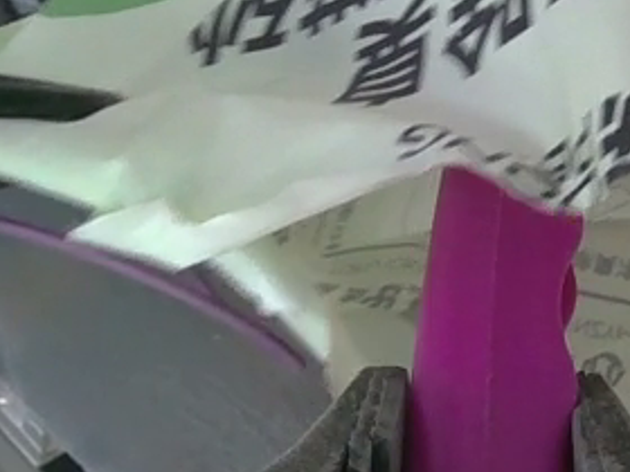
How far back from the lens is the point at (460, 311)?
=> 12.5 centimeters
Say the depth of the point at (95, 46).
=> 23.7 centimeters
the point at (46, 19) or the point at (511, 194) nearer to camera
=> the point at (511, 194)
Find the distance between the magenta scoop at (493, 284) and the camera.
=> 12.6 centimeters
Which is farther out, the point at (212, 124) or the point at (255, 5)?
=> the point at (255, 5)
